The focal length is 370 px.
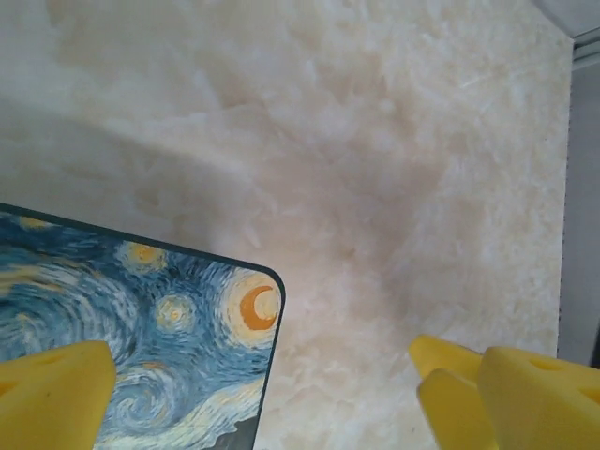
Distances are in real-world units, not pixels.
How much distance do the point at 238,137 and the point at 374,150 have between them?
123 mm

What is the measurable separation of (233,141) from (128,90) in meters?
0.066

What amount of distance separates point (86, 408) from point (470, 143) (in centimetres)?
39.9

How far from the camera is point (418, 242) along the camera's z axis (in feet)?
1.102

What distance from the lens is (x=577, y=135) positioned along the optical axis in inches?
22.05

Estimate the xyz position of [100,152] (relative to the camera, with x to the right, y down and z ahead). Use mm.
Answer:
(-103, -41, 196)

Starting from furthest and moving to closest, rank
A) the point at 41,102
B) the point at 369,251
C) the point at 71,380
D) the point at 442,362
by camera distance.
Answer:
1. the point at 369,251
2. the point at 442,362
3. the point at 41,102
4. the point at 71,380

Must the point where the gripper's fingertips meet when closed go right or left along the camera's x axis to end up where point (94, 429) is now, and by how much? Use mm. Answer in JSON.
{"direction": "left", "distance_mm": 49}

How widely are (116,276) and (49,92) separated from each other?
11.7 centimetres

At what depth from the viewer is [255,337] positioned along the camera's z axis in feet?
0.530

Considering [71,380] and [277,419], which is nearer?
[71,380]

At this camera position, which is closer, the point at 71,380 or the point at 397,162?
the point at 71,380

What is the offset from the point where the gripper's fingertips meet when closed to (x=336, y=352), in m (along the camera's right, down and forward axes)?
(0.032, 0.061, 0.189)

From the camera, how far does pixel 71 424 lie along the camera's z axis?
0.257 feet

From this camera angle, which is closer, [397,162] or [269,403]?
[269,403]

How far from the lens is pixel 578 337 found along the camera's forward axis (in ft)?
1.727

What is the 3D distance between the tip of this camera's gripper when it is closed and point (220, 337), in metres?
0.068

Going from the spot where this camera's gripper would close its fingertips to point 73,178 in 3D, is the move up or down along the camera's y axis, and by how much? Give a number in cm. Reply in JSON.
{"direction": "up", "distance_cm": 6.0}

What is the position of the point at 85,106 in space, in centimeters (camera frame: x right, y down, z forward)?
(-11.0, -6.4, 19.2)

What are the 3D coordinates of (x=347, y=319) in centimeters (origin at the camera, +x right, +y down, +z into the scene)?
(4.2, 7.1, 28.9)

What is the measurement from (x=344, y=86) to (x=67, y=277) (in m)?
0.240

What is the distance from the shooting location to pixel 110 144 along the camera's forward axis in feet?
0.651

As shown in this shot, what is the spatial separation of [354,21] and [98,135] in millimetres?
218

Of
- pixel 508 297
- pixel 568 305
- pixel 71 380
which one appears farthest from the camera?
pixel 568 305

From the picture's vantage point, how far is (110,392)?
94 millimetres

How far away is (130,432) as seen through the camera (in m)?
0.134

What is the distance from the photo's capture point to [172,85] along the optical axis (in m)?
0.217
